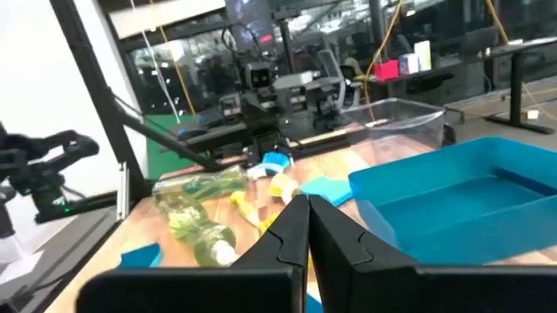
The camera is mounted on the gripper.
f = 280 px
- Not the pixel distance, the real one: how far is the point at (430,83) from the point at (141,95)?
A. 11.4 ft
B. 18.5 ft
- A
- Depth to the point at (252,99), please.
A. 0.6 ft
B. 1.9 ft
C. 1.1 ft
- B
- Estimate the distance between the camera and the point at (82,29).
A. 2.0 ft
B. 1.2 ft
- A
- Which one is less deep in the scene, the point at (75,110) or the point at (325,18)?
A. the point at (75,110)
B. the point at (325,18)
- A
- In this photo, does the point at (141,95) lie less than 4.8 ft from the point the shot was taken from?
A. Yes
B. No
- B
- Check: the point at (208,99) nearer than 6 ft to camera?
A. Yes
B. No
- B
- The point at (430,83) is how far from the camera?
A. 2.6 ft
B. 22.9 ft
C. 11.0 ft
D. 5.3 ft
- C
